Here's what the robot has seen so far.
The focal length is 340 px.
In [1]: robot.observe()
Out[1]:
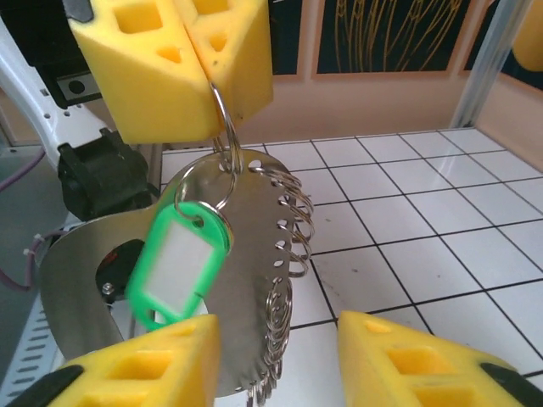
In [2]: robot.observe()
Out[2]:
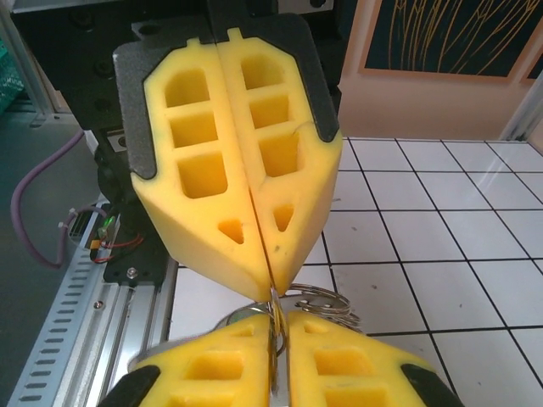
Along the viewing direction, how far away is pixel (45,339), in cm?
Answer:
approx. 35.0 cm
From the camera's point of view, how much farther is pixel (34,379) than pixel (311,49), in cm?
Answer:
approx. 23.3 cm
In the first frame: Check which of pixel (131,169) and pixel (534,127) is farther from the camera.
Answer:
pixel (534,127)
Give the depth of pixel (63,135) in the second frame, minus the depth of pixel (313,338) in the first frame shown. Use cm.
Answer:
24.3 cm
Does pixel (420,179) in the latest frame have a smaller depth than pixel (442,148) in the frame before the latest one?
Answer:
yes
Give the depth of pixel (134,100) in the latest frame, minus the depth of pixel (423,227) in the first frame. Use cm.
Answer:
-42.0 cm
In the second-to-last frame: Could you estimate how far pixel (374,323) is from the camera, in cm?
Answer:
approx. 8.1 cm
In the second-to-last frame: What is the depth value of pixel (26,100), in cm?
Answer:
approx. 34.7 cm
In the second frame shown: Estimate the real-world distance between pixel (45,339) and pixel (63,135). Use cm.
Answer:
approx. 39.5 cm
